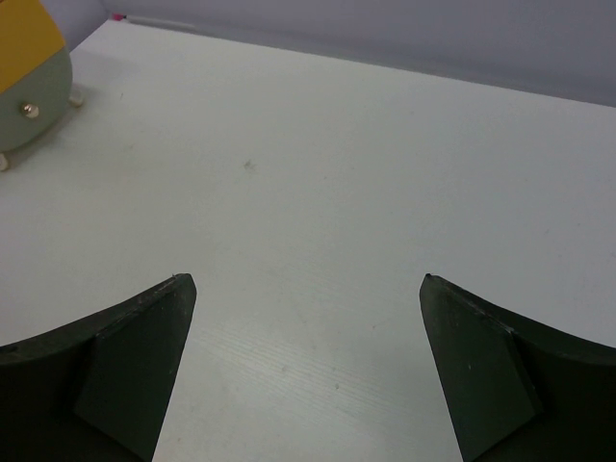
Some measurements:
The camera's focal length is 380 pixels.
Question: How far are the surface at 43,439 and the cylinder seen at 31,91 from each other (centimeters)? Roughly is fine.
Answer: My estimate is 60 cm.

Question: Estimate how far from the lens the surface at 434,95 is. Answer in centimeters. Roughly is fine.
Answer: Close to 55 cm.

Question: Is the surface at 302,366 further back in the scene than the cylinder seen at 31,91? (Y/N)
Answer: N.

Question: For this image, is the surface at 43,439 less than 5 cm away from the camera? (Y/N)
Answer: N.

